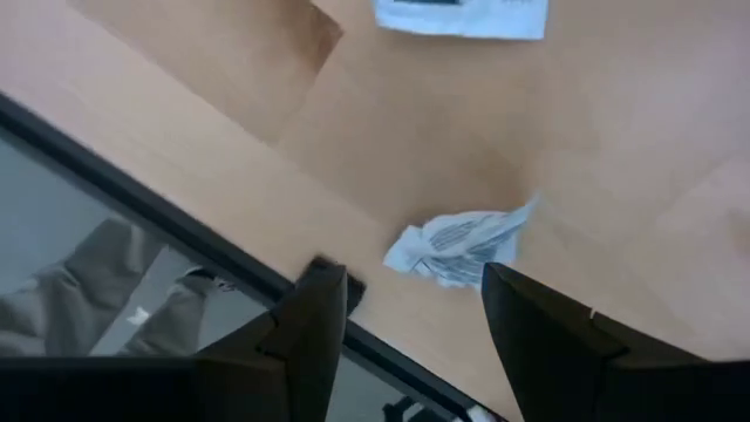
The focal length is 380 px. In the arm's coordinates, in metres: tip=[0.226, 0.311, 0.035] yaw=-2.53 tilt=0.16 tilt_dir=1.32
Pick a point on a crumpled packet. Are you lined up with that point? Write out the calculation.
Crumpled packet: at (461, 247)
Spot straight below the gripper: (416, 235)
Gap right in the picture ≈ 0.016 m
Gap up in the picture ≈ -0.004 m
Picture right, in the arm's axes = (cos(yaw), sin(yaw)) = (cos(-2.53), sin(-2.53)) = (-0.819, -0.574)
Picture up, in the arm's axes = (-sin(yaw), cos(yaw)) = (0.574, -0.819)
Move = gap right × picture right + gap up × picture up = 0.016 × (-0.819, -0.574) + (-0.004) × (0.574, -0.819) = (-0.015, -0.006) m
Goal = tip + move = (0.226, 0.311) + (-0.015, -0.006) = (0.211, 0.305) m
Distance to move = √((-0.015)² + (-0.006)²) = 0.016 m
Lined up (within 0.02 m)? 0.016 < 0.02, so yes
